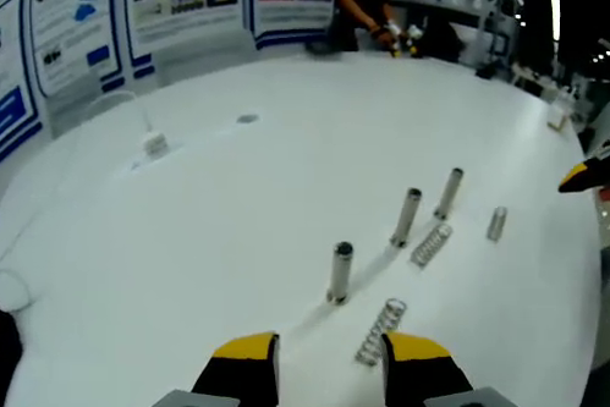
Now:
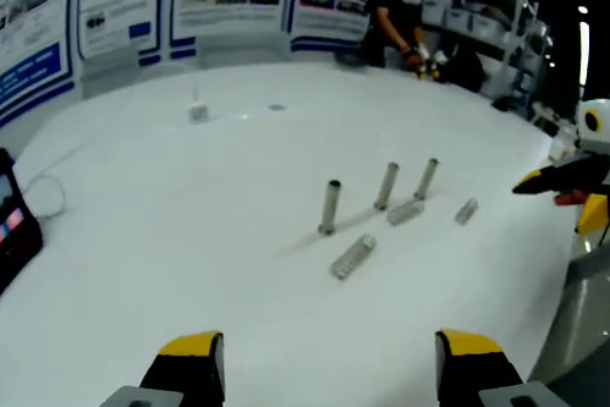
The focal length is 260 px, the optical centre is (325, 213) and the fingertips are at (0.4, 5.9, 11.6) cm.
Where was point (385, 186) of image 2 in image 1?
[404, 219]
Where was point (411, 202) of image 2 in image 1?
[436, 228]
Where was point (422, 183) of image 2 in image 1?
[443, 200]
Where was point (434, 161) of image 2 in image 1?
[458, 172]
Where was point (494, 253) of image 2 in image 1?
[535, 267]
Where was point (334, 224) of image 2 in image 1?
[347, 291]
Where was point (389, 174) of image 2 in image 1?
[408, 205]
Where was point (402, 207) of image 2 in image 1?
[428, 240]
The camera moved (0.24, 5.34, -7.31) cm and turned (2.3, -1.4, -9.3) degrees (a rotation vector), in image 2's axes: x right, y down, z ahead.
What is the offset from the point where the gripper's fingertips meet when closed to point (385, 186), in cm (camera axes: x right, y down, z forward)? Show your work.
In image 1: (404, 219)
Lens distortion: small
Corrected for the turn = (404, 219) rotated by (-2.3, 1.4, 9.3) degrees = (408, 243)
Shift in y = 243 - 186 = 57 px
Pixels from centre = 243 - 213 = 30 px
Depth = (focal length × move down - pixels from centre × move ahead) / shift = (260 × 5.34 - 30 × (-7.31)) / 57 = (1388.4 - (-219.3)) / 57 = 1607.7 / 57 = 28.2 cm
Right of the camera = (x - centre x) × depth / focal length = (385 - 325) × 28.2 / 260 = 6.5 cm
Down from the camera = (y - centre y) × depth / focal length = (186 - 213) × 28.2 / 260 = -2.9 cm
From the fingertips = (right, down, depth) - fingertips = (6.5, -2.9, 28.2) - (0.4, 5.9, 11.6) = (6.1, -8.8, 16.6) cm
Between the fingers? no
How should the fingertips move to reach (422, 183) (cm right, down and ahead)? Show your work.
In image 1: (443, 200)
Lens distortion: small
Corrected for the turn = (443, 200) rotated by (-2.3, 1.4, 9.3) degrees = (450, 230)
Shift in y = 230 - 183 = 47 px
Pixels from centre = 230 - 213 = 17 px
Depth = (focal length × move down - pixels from centre × move ahead) / shift = (260 × 5.34 - 17 × (-7.31)) / 47 = (1388.4 - (-124.27)) / 47 = 1512.67 / 47 = 32.2 cm
Right of the camera ≈ 12.6 cm
Down from the camera ≈ -3.9 cm
From the fingertips = (right, down, depth) - fingertips = (12.6, -3.9, 32.2) - (0.4, 5.9, 11.6) = (12.2, -9.8, 20.6) cm
Between the fingers? no
